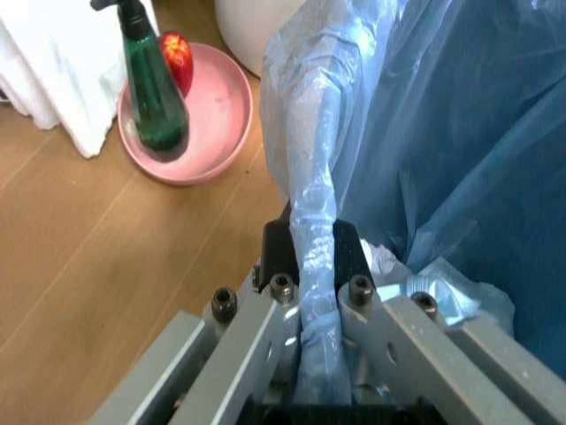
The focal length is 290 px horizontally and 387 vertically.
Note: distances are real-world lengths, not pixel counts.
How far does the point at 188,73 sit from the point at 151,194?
15.7cm

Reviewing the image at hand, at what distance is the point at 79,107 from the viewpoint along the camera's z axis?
38.1cm

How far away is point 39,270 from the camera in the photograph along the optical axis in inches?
14.92

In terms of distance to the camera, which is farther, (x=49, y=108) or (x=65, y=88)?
(x=49, y=108)

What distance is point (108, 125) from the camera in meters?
0.439

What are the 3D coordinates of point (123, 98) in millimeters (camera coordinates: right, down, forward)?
(-247, -135, 442)

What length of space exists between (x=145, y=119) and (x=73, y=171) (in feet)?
0.467

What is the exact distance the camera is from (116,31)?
40.1 centimetres

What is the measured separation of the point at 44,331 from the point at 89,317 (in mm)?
52

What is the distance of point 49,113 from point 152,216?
0.192 m

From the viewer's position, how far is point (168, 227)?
0.421 m

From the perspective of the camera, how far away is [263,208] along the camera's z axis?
1.473 feet

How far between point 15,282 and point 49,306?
5.4cm

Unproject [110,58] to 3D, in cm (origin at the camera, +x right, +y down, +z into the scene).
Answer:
(-24.7, -16.9, 41.0)

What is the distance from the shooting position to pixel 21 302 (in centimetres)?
36.5

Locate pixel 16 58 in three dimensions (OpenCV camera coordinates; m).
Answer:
(-0.330, -0.145, 0.352)

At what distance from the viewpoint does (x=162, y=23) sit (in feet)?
1.774

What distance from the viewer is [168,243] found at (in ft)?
1.356

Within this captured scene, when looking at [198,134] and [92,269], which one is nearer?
[92,269]

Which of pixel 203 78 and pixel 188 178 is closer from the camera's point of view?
pixel 188 178

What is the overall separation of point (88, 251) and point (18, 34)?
8.09 inches
